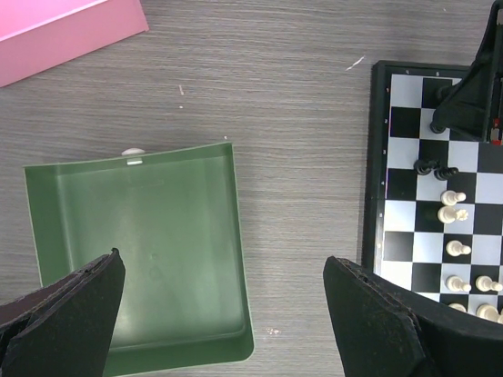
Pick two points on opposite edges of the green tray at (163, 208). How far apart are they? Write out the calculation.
Physical size ≈ 20.2 cm
Edge pixels: (128, 156), (153, 370)
Apparent size = √((153 - 128)² + (370 - 156)²) = 215 px
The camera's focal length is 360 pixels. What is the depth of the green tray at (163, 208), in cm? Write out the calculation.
Depth = focal length · physical size / apparent size = 360 · 20.2 / 215 = 33.8 cm
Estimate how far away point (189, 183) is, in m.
0.372
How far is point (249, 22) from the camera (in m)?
0.370
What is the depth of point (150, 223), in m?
0.372
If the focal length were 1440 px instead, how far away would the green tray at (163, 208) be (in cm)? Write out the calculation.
Depth = focal length · physical size / apparent size = 1440 · 20.2 / 215 = 135.3 cm
